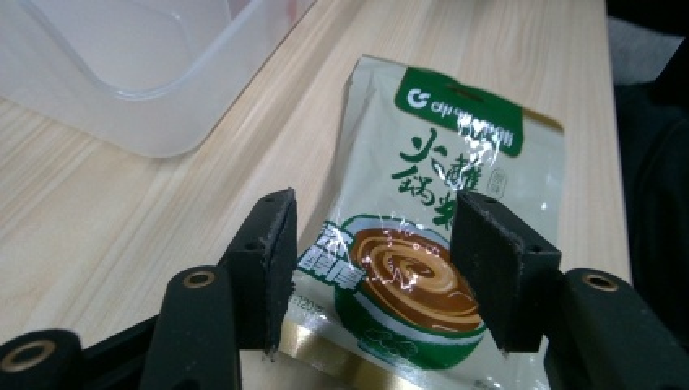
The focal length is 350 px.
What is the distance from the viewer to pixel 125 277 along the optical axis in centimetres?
14.0

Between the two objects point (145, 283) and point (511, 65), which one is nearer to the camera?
point (145, 283)

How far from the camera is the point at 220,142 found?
178 millimetres

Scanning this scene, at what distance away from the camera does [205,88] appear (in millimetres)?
144

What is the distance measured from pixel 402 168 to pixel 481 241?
8.8cm

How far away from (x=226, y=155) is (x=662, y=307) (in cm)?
26.0

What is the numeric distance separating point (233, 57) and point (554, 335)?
0.153 metres

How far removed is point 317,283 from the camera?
129 millimetres

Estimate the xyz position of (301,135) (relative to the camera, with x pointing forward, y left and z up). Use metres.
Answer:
(0.186, 0.023, 0.031)

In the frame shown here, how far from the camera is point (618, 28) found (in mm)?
1381

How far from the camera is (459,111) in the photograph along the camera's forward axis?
7.71 inches

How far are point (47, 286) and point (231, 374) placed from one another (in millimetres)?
134

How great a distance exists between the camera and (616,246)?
0.177 meters

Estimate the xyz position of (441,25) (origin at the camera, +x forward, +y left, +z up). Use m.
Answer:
(0.250, -0.069, 0.121)

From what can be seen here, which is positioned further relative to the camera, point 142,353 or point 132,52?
point 132,52

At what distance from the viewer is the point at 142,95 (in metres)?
0.120

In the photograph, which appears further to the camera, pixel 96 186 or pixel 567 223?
pixel 567 223

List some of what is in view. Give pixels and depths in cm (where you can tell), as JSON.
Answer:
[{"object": "green-and-white food packet", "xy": [439, 202], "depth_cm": 16.7}, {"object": "bin", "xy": [122, 80]}]
